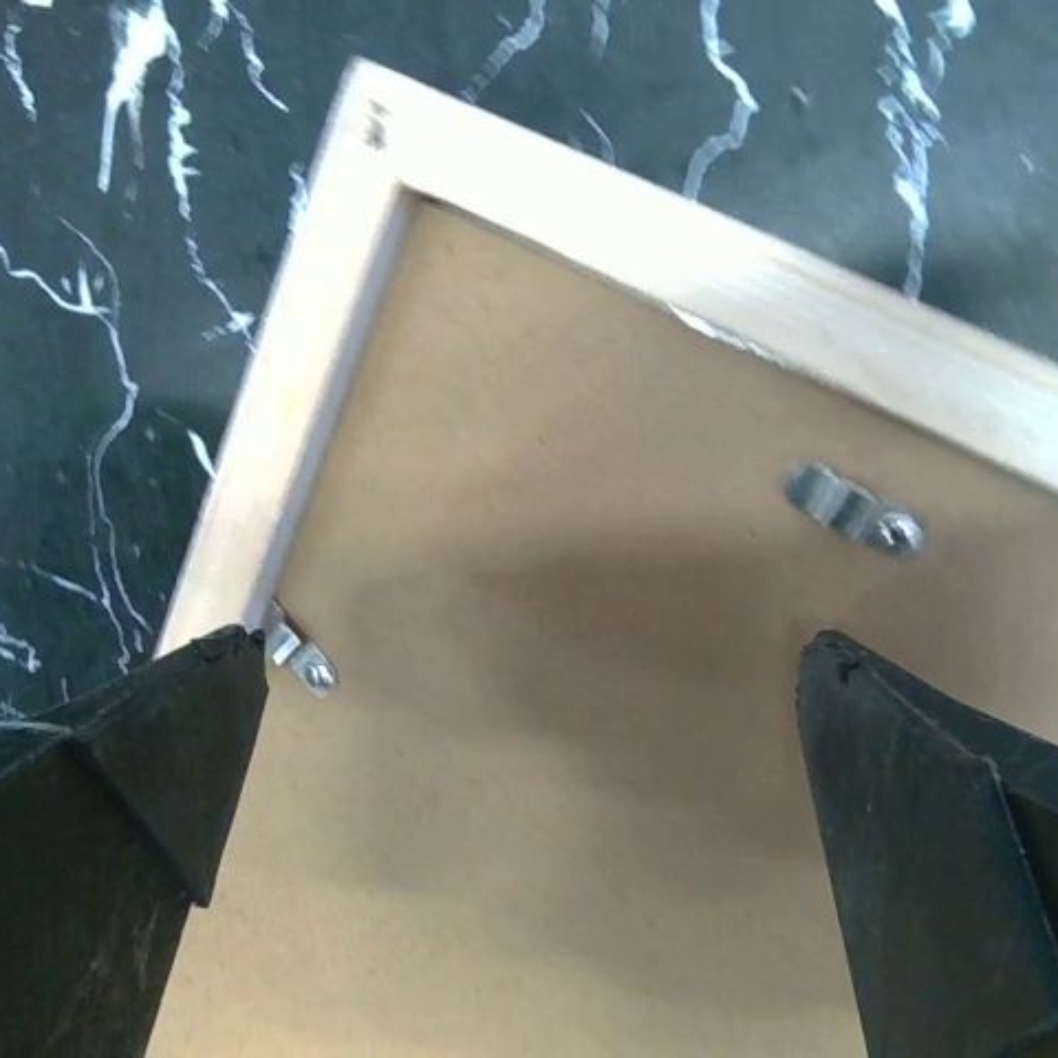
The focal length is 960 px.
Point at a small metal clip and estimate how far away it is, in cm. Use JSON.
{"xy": [294, 651], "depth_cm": 18.7}
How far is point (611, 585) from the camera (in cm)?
16.6
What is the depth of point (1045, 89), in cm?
14.1
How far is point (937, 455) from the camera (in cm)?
14.8
